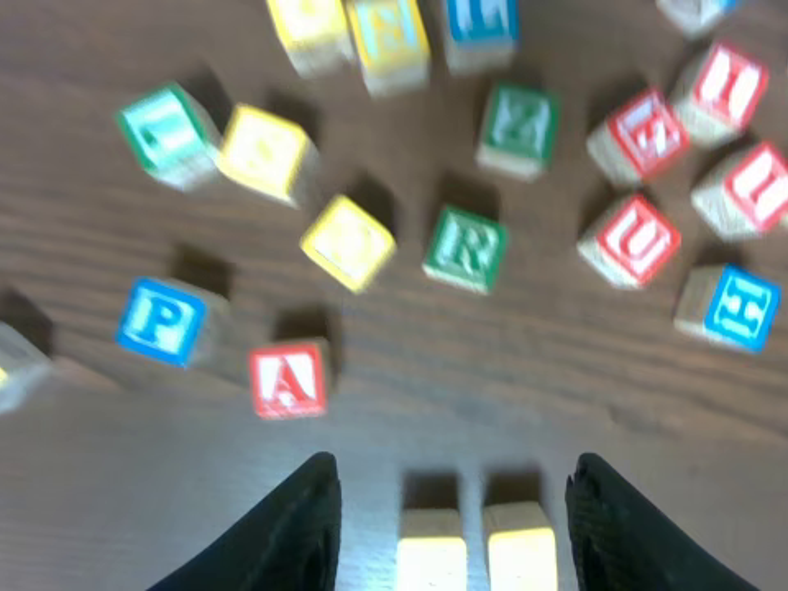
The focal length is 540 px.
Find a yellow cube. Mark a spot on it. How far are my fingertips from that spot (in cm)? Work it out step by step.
Where the fingertips would meet: pixel (444, 484), depth: about 9.5 cm
Yellow cube: pixel (270, 155), depth: about 22.7 cm
Ahead = object depth - fingertip depth = 22.7 - 9.5 = 13.2 cm
Right of the fingertips: about -7.6 cm
Down from the fingertips: about -9.4 cm
Straight-line distance = sqrt(ahead^2 + right^2 + down^2) = sqrt(13.2^2 + (-7.6)^2 + (-9.4)^2) = 17.9 cm
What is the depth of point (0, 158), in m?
0.248
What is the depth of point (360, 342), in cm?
26.1
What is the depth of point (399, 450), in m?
0.264
